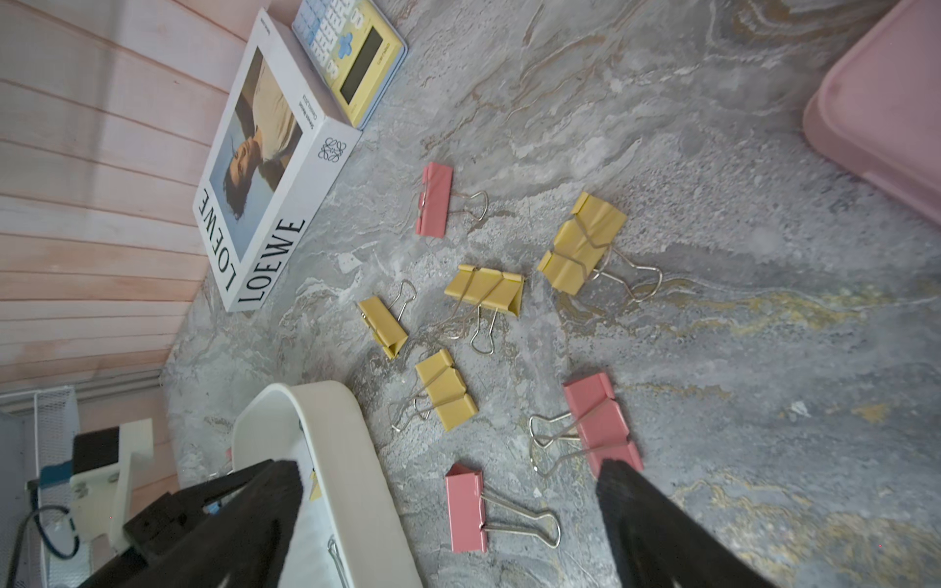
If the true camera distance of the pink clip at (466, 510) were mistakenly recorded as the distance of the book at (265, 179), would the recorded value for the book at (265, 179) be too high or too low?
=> Too low.
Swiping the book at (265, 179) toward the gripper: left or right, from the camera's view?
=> Right.
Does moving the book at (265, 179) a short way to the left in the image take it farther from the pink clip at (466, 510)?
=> Yes.
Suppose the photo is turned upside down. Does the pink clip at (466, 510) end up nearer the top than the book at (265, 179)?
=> Yes.
